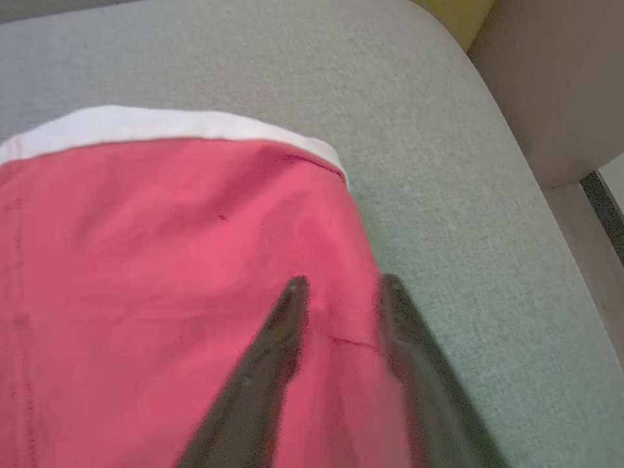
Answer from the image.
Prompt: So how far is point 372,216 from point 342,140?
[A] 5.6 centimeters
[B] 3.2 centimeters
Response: A

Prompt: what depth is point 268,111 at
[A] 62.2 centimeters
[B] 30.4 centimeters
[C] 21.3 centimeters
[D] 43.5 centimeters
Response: C

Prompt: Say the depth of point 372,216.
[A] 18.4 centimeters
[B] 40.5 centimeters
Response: A

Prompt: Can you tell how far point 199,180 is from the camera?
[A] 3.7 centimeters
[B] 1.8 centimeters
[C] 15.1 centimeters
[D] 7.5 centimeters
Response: C

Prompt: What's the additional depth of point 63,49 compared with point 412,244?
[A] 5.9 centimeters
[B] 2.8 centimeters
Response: A

